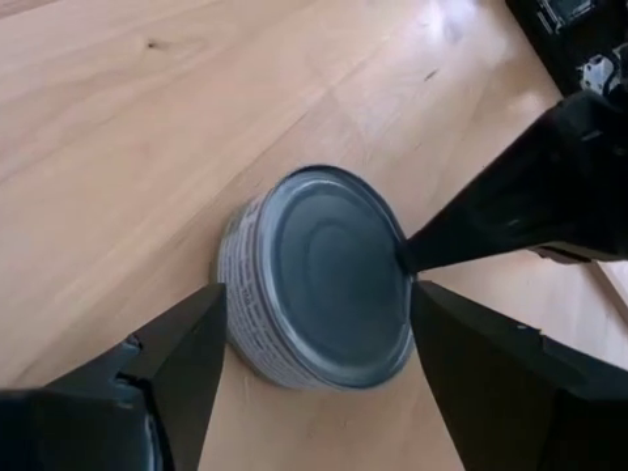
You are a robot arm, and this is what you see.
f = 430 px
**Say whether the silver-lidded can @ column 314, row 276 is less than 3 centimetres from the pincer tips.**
no

